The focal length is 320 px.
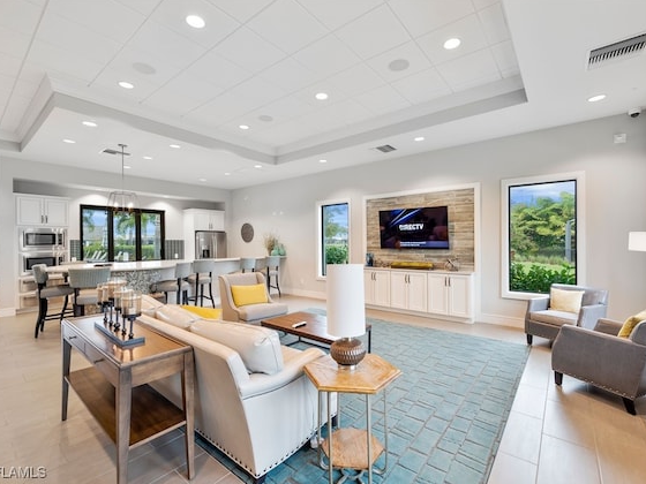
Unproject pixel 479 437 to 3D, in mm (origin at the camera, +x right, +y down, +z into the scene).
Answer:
(1124, 1400, 2258)

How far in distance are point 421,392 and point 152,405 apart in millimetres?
2190

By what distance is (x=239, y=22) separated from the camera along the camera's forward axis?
2857 millimetres

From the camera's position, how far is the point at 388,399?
111 inches

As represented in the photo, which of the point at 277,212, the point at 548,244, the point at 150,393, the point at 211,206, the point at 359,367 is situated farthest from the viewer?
the point at 211,206

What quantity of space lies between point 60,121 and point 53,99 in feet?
1.63

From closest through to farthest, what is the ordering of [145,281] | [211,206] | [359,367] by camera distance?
[359,367], [145,281], [211,206]

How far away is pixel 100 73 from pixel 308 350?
12.7 ft

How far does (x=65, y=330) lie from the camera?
2567 mm

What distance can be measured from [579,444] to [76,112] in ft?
19.7

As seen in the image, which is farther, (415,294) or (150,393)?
(415,294)

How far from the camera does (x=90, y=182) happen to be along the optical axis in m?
7.32

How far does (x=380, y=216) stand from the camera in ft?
21.6

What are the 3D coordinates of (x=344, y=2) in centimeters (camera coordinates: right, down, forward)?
(18, -195, 260)

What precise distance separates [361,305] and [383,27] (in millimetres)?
2561

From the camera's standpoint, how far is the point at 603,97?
142 inches

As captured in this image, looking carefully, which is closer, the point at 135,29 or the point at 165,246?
the point at 135,29

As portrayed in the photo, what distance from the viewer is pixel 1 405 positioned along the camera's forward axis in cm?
290

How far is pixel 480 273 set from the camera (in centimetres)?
532

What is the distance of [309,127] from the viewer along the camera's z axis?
547 centimetres

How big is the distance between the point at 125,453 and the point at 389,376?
1463 mm

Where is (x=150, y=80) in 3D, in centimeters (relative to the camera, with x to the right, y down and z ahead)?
(-203, -192, 388)

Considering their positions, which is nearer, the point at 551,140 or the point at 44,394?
the point at 44,394
